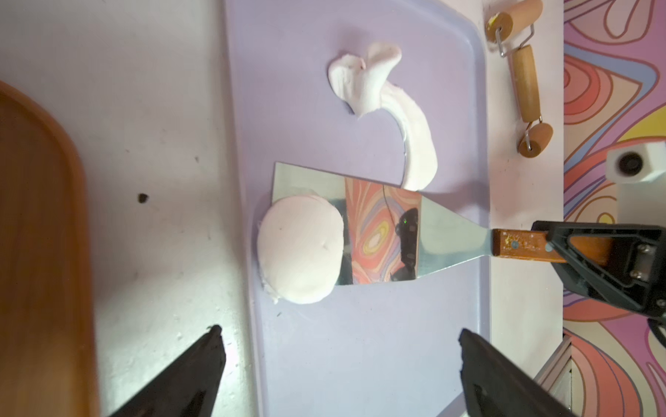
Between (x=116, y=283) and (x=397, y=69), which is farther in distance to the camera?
(x=397, y=69)

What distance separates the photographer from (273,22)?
0.146m

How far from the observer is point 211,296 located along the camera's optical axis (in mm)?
134

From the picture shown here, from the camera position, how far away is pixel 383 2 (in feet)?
0.635

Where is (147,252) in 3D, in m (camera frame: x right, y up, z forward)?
(-0.087, -0.019, 0.119)

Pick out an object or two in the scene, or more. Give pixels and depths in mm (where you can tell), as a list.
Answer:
- round white dumpling wrapper (300, 249)
- metal spatula (383, 235): 197 mm

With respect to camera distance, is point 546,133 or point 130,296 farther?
point 546,133

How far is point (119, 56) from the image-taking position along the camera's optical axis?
110 millimetres

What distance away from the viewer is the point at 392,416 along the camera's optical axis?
0.213 metres

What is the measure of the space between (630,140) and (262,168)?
660mm

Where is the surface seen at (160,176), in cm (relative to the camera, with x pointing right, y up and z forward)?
(-8.2, 1.4, 12.0)

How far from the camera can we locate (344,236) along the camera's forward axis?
0.578 feet

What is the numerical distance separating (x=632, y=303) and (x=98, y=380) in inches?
14.04

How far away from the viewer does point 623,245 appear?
0.209 metres

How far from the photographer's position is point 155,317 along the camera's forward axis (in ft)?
0.397

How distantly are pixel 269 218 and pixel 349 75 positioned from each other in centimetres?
10.7

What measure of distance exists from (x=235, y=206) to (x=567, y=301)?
71.0 cm
